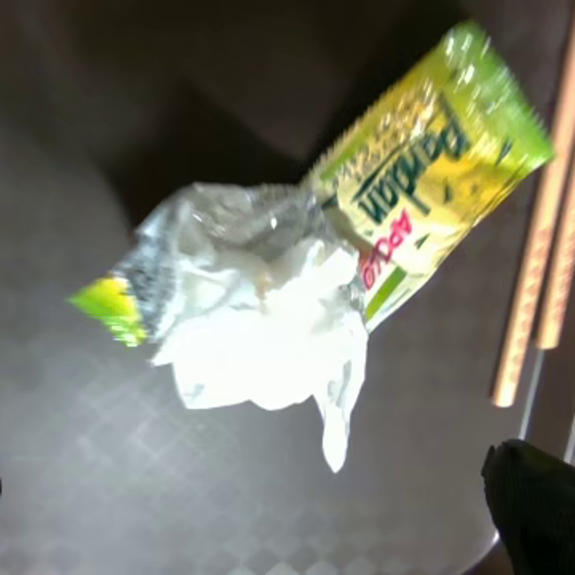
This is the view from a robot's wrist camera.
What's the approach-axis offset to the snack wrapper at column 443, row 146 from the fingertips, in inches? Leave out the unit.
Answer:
3.9
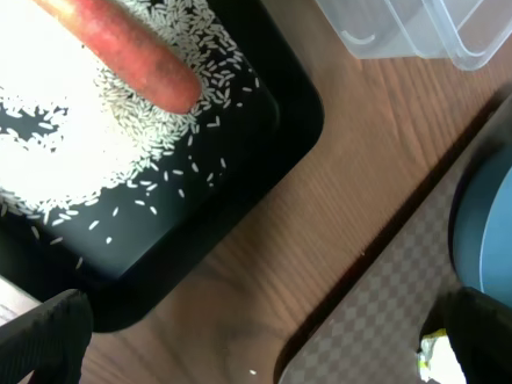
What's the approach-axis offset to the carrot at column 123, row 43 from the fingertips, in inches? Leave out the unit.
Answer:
4.9
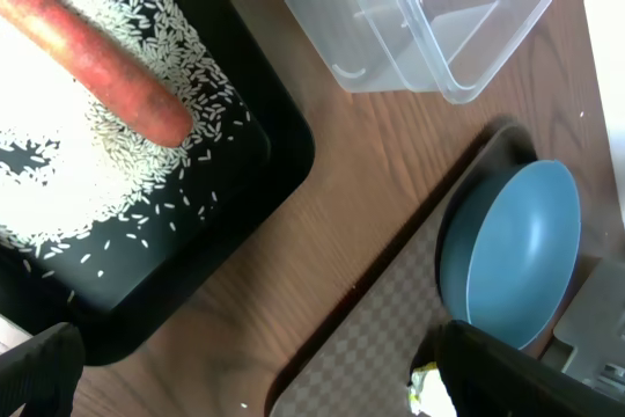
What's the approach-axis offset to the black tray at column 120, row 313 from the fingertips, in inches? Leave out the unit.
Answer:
4.2
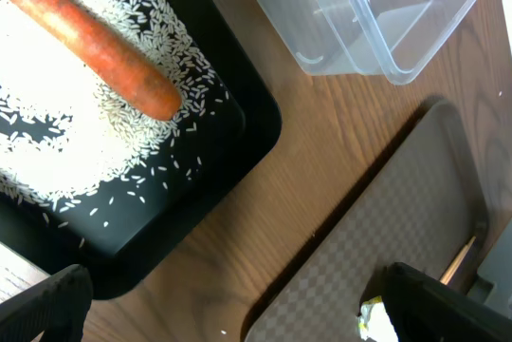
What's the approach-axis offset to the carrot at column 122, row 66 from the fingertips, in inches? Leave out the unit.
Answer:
5.0
